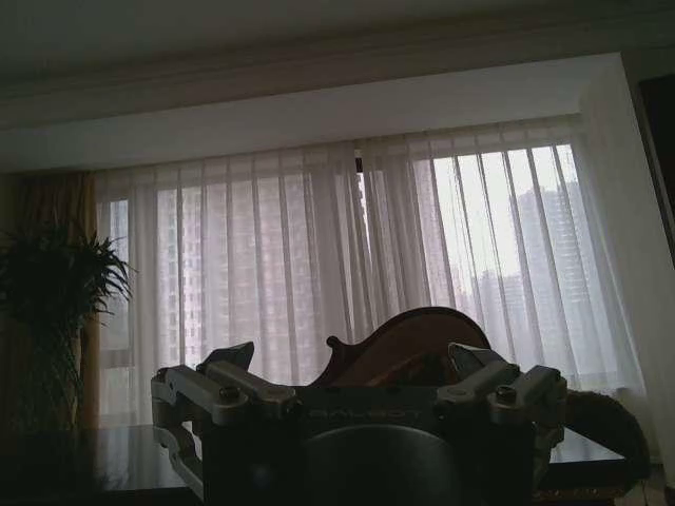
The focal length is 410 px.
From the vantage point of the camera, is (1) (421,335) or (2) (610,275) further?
(2) (610,275)

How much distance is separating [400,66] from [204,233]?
1737 mm

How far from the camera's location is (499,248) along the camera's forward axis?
9.210ft

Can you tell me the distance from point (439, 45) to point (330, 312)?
1725 millimetres

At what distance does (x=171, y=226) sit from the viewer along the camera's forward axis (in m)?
3.006

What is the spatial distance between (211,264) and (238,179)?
64.8 centimetres

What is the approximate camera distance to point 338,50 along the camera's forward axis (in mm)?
2145

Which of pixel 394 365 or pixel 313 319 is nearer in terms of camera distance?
pixel 394 365

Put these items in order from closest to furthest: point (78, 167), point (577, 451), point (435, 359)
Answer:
point (577, 451) < point (435, 359) < point (78, 167)

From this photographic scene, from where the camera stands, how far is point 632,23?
2057 millimetres

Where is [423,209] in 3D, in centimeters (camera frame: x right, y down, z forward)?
(63.5, -32.9, 291.5)

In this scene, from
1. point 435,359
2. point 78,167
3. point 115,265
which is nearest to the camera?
point 435,359

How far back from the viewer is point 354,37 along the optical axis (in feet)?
7.024

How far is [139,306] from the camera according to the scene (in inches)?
115.09

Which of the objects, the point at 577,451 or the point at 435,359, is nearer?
the point at 577,451

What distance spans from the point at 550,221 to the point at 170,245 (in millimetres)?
2669

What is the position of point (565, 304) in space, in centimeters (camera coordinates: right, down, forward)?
(152.3, 31.7, 268.7)

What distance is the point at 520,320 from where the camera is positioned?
8.840ft

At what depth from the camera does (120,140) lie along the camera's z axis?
2520 millimetres

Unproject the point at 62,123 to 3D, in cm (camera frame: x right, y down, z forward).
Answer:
(-148.3, -72.4, 223.8)

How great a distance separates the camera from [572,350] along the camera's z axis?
2629mm

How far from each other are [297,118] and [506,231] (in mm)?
1587

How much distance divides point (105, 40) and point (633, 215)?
9.097 feet
